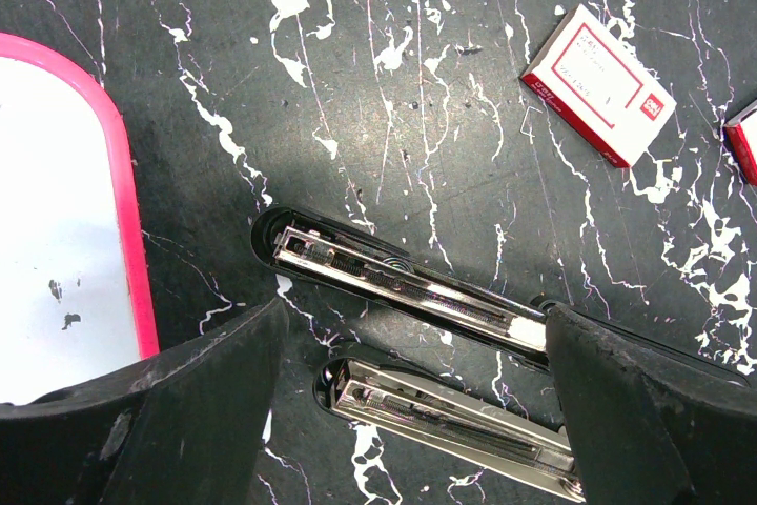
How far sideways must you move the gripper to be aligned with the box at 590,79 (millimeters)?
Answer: 80 millimeters right, approximately.
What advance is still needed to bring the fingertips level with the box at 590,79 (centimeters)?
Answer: 11.2 centimeters more.
